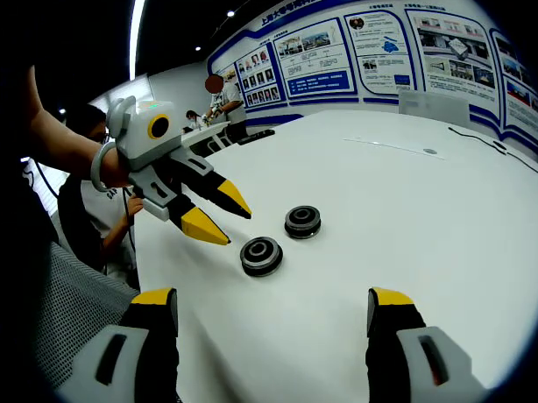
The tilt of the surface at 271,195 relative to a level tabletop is 0°.
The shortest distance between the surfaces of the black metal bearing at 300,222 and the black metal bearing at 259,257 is 26 mm.
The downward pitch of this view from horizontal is 31°.
